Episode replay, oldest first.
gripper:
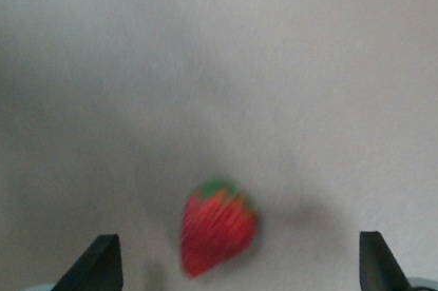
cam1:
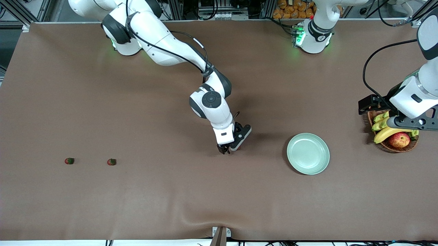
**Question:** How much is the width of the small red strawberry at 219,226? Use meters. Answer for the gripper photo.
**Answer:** 0.035

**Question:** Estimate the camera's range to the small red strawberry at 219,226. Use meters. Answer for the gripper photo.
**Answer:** 0.175

